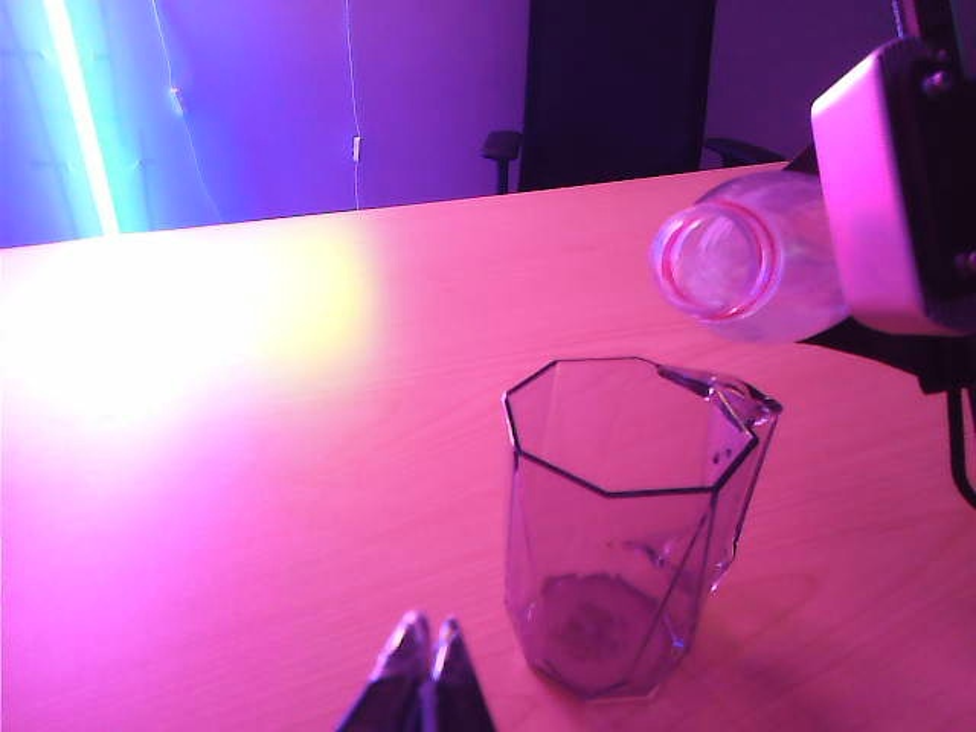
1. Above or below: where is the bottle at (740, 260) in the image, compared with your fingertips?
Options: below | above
above
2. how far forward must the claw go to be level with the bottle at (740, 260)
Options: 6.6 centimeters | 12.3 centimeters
12.3 centimeters
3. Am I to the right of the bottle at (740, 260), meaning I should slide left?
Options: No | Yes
No
